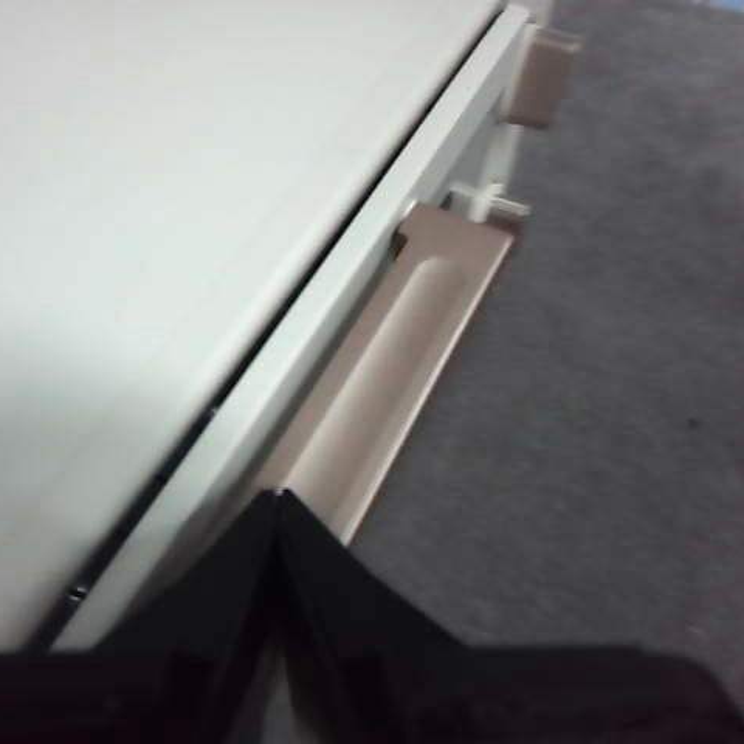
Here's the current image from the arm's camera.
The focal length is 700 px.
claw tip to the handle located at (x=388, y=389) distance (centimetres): 3.9
